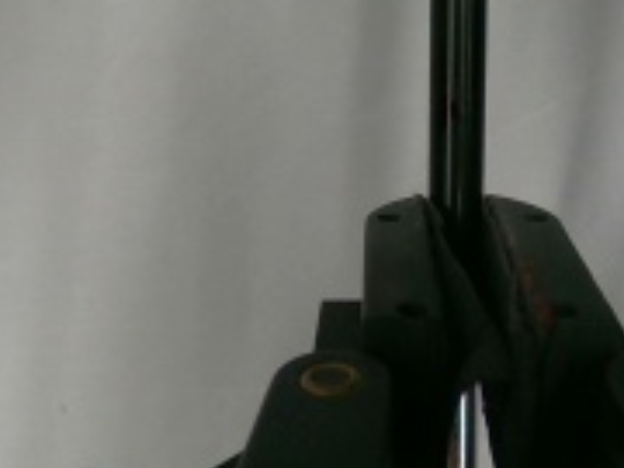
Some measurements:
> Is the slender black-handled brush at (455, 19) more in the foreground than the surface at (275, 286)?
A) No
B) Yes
B
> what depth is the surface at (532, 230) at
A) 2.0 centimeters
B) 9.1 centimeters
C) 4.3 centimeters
B
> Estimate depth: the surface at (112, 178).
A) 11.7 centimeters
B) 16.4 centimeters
B
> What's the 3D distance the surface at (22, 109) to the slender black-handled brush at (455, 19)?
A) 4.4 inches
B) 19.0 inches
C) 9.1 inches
A
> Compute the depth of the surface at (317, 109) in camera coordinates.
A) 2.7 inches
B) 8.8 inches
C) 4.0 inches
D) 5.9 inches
D
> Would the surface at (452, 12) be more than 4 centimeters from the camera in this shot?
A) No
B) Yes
B
